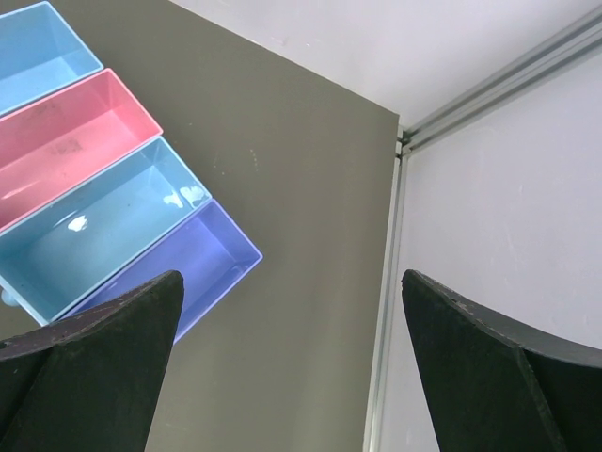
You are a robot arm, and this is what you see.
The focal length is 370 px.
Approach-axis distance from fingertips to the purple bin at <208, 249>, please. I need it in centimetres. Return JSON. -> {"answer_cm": 16.1}
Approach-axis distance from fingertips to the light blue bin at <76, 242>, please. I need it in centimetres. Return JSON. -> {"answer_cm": 13.4}
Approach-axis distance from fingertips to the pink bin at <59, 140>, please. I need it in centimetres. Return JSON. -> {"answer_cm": 21.8}
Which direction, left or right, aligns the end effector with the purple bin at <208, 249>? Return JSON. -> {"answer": "left"}
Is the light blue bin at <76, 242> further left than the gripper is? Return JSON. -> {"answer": true}
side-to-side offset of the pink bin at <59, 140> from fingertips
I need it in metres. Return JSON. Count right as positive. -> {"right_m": -0.233}
